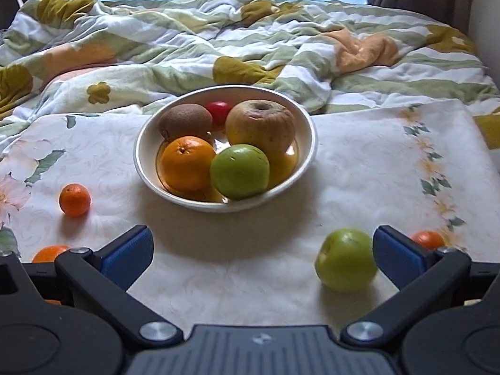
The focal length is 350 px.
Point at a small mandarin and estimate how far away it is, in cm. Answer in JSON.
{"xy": [74, 199], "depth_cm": 32.9}
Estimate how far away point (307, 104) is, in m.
0.73
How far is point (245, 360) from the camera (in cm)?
5.0
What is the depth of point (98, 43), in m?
0.92
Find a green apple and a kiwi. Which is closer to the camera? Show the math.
Green apple: pixel (240, 170), depth ≈ 31.2 cm
Kiwi: pixel (185, 121), depth ≈ 39.0 cm
Depths: 31.2 < 39.0
Closer to the camera: green apple
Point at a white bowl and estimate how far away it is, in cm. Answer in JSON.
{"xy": [310, 139], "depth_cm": 37.4}
